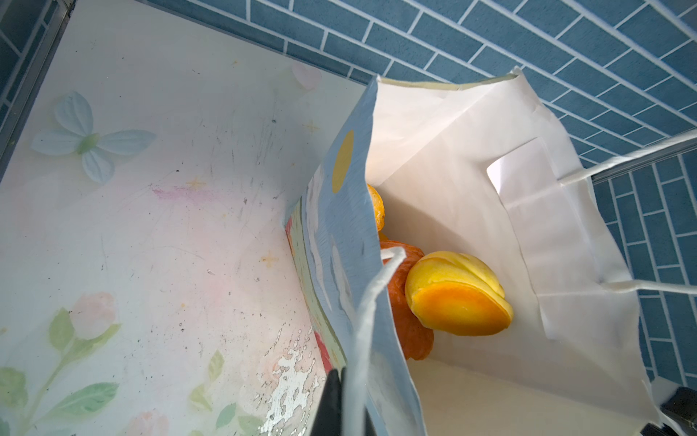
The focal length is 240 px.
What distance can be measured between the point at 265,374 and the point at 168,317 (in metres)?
0.135

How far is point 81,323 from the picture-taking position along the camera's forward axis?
26.7 cm

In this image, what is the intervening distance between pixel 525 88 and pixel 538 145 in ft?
0.106

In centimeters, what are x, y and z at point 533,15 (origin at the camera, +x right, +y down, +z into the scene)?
(28.9, -31.0, 36.5)

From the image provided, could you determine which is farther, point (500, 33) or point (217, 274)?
point (500, 33)

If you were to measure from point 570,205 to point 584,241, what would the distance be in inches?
0.82

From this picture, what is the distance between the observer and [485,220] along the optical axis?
19.3 centimetres

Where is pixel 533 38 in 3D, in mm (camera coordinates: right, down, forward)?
(312, -300, 394)

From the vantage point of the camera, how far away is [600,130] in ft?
1.847

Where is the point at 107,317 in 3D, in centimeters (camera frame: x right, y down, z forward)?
(-26.1, 8.3, 27.5)

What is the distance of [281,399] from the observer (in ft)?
1.025

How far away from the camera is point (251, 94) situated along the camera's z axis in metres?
0.393

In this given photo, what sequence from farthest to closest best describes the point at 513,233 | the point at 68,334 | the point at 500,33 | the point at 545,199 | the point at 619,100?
the point at 619,100 > the point at 500,33 > the point at 68,334 > the point at 513,233 > the point at 545,199

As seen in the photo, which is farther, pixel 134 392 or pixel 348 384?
pixel 134 392

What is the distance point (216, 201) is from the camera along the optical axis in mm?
339

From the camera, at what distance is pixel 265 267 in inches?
13.42

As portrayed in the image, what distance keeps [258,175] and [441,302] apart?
30.1cm

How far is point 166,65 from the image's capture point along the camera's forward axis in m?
0.360

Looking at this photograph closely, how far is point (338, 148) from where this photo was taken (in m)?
0.125

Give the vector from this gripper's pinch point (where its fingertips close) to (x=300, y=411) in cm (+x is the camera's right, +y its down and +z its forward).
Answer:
(-4.9, 15.7, 22.3)

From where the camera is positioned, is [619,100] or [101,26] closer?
[101,26]

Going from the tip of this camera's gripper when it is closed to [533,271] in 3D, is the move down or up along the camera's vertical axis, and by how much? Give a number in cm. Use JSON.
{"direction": "up", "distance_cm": 2.9}

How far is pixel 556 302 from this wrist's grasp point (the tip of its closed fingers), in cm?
15.8

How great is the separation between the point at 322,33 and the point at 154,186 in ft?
1.143

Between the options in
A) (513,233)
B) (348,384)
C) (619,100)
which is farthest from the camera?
(619,100)

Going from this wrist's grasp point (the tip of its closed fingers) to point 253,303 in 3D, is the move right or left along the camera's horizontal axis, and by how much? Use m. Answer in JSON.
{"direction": "left", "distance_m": 0.114}

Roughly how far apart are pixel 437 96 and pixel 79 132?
1.376 ft
